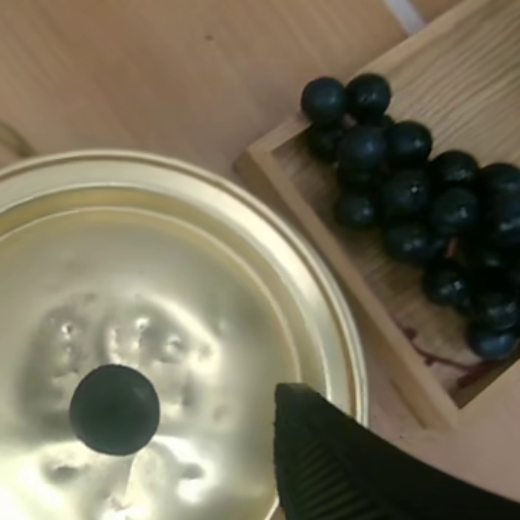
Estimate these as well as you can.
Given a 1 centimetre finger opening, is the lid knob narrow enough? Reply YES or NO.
NO
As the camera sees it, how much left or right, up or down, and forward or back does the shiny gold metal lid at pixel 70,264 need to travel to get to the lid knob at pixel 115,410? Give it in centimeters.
Right: 1.8 centimetres, down: 4.1 centimetres, back: 3.1 centimetres
